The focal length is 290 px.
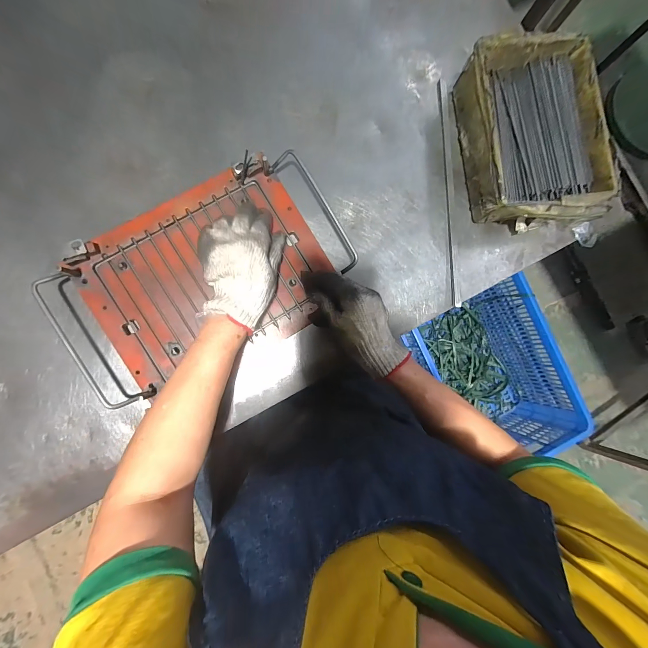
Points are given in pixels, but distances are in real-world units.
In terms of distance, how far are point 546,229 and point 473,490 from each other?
1.474ft

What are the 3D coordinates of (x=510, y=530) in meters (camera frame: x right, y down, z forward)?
(0.125, 0.139, 0.198)

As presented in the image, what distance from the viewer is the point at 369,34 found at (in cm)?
47.3

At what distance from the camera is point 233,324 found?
1.095 feet

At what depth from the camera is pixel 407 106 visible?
0.470 m

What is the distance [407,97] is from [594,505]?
1.870 feet

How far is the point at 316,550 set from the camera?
0.665 ft

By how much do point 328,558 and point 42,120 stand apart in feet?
2.108

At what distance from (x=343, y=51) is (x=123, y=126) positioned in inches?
13.78

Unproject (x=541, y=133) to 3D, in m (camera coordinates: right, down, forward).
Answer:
(0.326, -0.286, 0.442)

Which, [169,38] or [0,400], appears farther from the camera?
[169,38]

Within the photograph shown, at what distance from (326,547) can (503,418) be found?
118.2cm

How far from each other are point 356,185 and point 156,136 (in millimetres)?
295

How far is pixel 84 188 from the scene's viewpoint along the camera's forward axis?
0.414m

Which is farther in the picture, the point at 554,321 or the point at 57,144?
the point at 554,321

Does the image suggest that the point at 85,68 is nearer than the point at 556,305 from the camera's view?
Yes

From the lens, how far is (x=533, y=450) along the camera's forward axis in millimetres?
906

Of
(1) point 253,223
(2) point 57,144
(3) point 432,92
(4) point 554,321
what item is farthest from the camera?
(4) point 554,321

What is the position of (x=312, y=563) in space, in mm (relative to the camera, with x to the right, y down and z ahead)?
(-7, 159, 195)

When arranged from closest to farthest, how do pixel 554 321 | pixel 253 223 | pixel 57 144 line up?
1. pixel 253 223
2. pixel 57 144
3. pixel 554 321

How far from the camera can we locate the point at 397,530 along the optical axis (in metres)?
0.211

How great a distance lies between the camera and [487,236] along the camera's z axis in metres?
0.470

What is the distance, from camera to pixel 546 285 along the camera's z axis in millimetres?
1269
